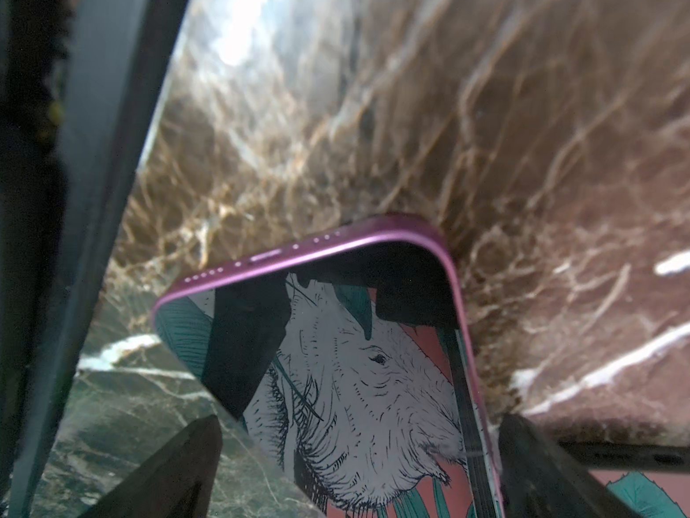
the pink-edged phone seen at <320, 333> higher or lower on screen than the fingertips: Higher.
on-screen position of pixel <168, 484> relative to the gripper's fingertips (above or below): Below.
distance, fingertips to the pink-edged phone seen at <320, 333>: 3.7 centimetres.
